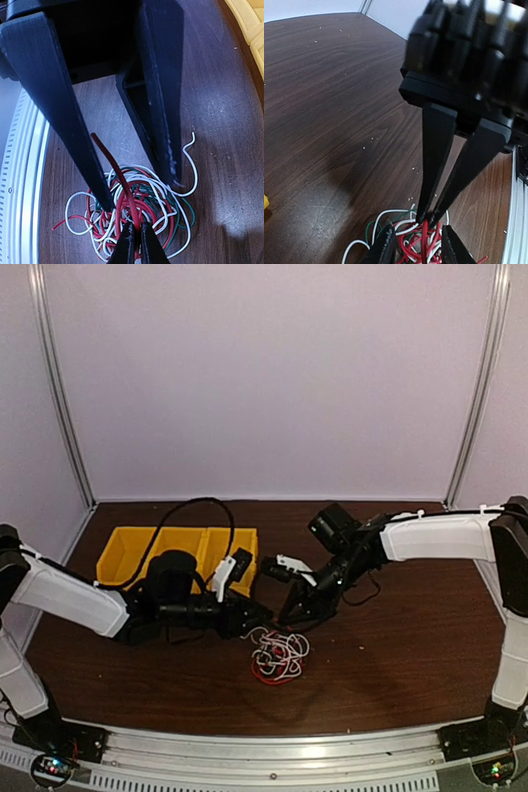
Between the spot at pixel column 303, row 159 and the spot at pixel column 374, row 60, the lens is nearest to the spot at pixel column 303, row 159.
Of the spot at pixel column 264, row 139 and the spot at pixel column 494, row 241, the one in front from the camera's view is the spot at pixel column 264, row 139.
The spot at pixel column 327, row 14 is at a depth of 19in.
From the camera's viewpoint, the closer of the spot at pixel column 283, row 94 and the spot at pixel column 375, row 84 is the spot at pixel column 283, row 94.
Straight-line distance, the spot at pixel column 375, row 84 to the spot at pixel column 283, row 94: 7in.
